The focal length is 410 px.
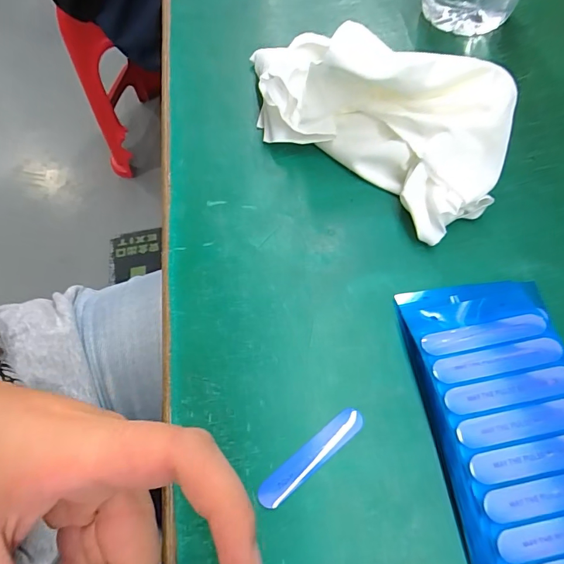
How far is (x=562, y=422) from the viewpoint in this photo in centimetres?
14.7

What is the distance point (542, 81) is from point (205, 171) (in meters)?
0.22

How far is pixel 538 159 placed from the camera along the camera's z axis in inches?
8.87

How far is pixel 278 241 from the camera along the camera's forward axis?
0.683 ft

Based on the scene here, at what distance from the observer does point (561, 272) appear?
19.2 centimetres

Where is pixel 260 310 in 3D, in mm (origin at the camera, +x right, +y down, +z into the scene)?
(-10, 14, 190)

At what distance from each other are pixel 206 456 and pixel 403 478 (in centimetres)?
8.0

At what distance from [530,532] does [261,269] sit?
5.69 inches

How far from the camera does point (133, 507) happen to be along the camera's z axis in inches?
5.66

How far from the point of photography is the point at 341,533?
149 millimetres

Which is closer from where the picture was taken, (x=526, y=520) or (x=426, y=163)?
(x=526, y=520)

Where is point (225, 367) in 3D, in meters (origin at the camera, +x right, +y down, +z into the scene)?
(-0.025, 0.038, 0.179)

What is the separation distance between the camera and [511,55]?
0.867ft

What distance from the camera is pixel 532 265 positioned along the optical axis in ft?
0.64

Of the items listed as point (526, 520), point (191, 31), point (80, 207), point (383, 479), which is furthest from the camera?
point (80, 207)

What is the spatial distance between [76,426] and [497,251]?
0.20 metres

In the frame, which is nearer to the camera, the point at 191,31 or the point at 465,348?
the point at 465,348

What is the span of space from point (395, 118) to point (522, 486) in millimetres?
168

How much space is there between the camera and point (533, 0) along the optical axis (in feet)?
0.94

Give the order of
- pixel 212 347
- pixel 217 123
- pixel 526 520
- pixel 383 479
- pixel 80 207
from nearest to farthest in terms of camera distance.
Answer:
pixel 526 520 → pixel 383 479 → pixel 212 347 → pixel 217 123 → pixel 80 207

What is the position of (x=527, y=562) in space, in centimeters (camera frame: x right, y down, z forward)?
(8.0, 9.1, 13.2)

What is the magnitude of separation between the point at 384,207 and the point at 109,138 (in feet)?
3.78

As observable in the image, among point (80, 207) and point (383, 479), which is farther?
point (80, 207)
